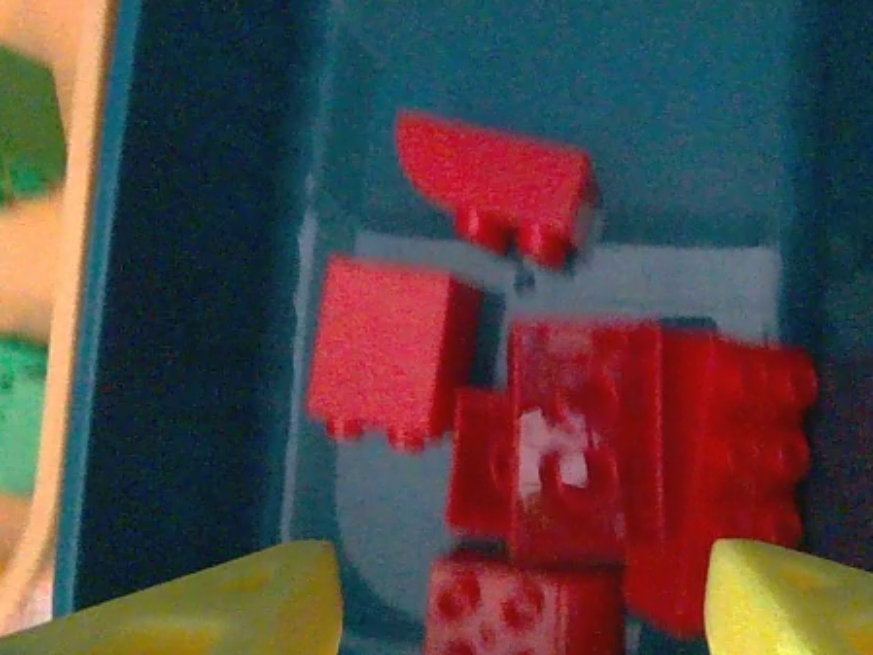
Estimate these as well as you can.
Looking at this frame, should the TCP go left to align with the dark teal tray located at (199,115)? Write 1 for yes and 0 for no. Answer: 1
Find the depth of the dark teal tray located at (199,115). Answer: About 182 mm.
